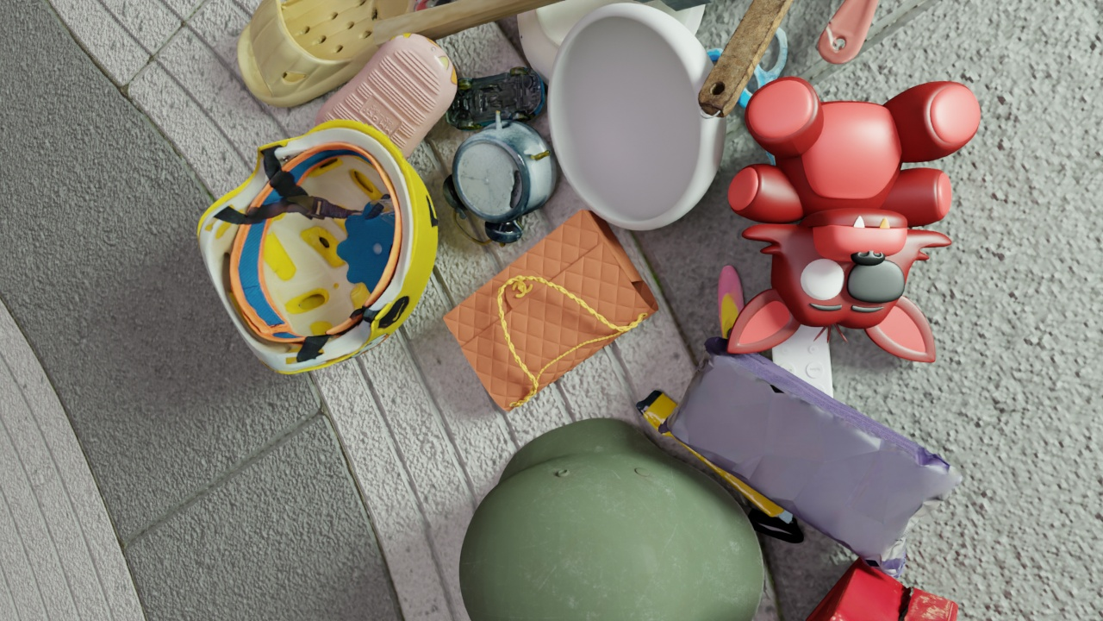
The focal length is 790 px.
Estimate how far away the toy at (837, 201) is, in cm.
57.0
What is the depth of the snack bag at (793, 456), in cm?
59.9
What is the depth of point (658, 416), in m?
0.653
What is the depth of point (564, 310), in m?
0.681
